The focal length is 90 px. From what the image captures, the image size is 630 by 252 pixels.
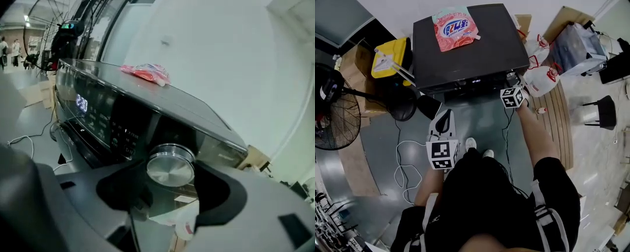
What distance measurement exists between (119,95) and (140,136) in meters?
0.067

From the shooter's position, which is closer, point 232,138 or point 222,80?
point 232,138

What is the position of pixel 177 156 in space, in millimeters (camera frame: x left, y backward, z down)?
(-20, -88, 32)

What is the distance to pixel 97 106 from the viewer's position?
12.2 cm

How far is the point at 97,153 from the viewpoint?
0.132 meters

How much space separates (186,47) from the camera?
0.589 metres

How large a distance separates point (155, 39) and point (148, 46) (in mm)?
96

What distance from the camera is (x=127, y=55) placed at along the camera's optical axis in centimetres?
79.8

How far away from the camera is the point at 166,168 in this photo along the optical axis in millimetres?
92

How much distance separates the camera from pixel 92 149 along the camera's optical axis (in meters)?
0.132

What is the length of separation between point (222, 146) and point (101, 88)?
0.197 meters

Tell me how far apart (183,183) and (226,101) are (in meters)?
0.885

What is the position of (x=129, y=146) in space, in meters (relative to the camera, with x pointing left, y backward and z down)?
(0.043, -0.132, 0.032)

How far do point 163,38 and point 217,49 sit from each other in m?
0.515

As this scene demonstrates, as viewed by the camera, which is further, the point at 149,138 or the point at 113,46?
the point at 113,46

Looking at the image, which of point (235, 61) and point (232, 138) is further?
point (235, 61)

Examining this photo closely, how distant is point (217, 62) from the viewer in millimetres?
548

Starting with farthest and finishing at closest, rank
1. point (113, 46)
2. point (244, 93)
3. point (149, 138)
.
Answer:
point (113, 46) → point (244, 93) → point (149, 138)

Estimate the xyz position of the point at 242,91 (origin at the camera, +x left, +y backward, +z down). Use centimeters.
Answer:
(-78.8, -55.8, -31.4)

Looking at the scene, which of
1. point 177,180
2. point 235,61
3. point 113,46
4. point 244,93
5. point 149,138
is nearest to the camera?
point 177,180

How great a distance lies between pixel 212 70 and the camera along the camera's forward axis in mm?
600

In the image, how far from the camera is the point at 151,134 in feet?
0.373

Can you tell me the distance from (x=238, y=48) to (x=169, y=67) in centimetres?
70.0
